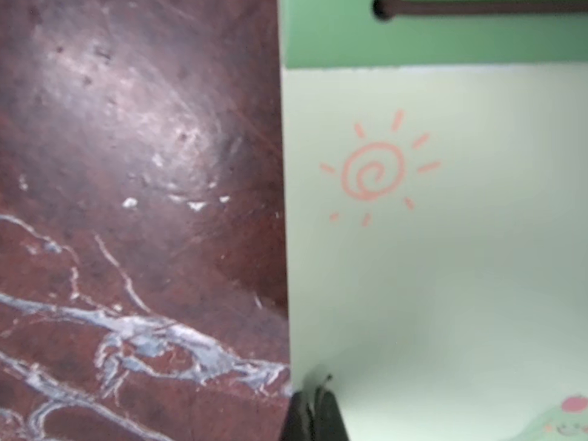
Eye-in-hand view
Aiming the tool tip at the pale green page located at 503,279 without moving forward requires 38 mm to the right and 34 mm up.
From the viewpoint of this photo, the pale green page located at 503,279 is 82 mm away.
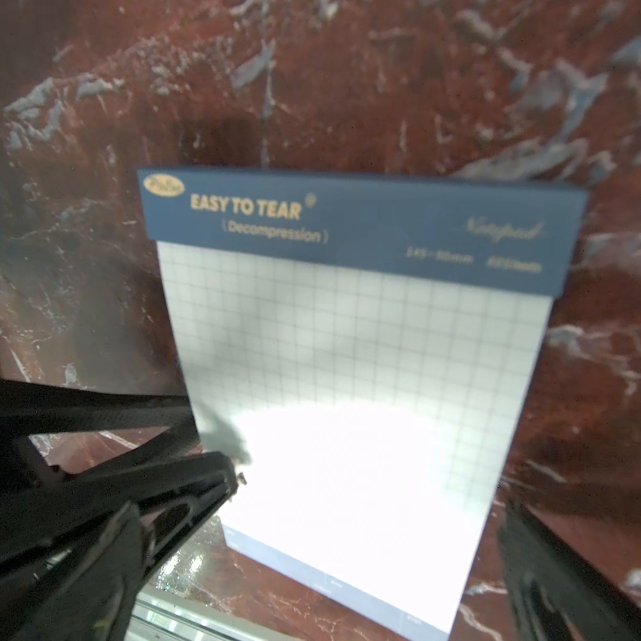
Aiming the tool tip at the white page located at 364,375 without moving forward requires 10 mm to the right and 38 mm up.
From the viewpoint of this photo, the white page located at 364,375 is 85 mm away.
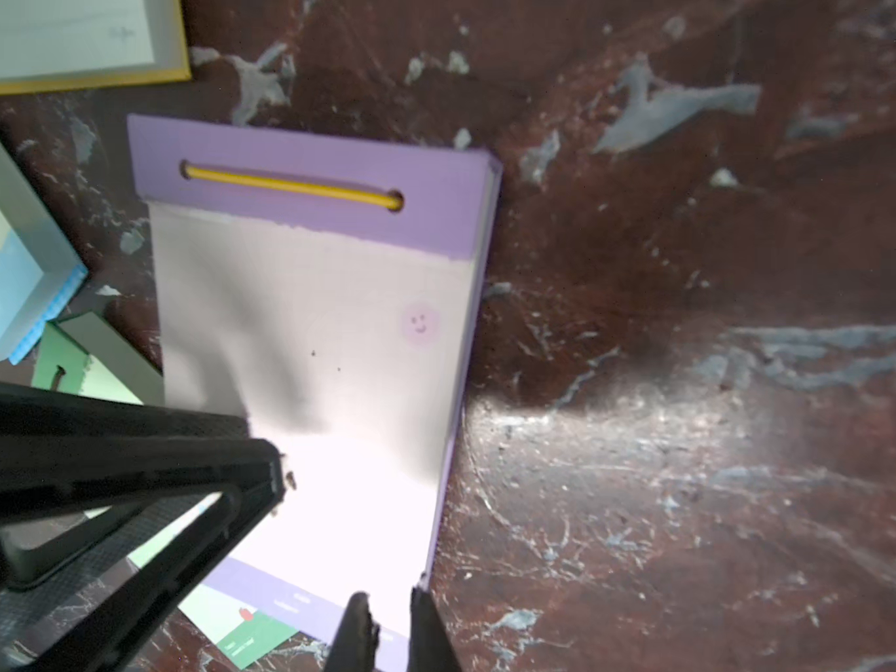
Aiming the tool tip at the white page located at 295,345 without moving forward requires 25 mm to the left and 40 mm up.
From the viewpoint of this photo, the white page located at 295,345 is 115 mm away.
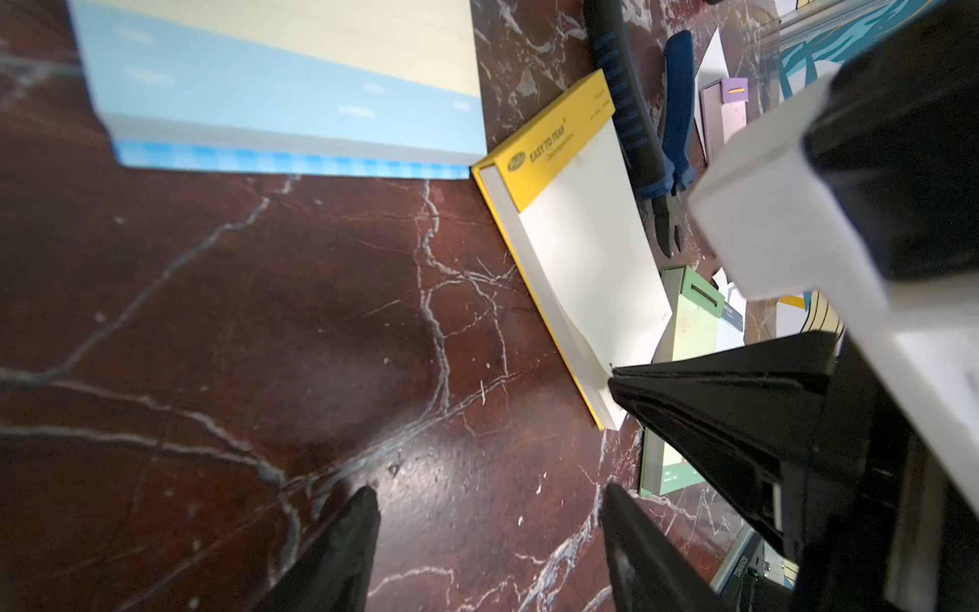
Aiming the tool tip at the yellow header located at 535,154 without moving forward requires 19 mm to the right and 77 mm up.
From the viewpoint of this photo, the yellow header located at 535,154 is 135 mm away.
